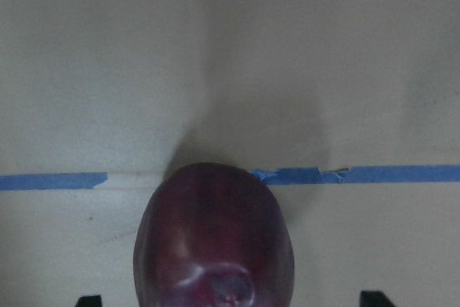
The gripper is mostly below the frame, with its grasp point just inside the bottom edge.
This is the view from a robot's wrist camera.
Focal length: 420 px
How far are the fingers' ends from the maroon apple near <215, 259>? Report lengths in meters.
0.02 meters
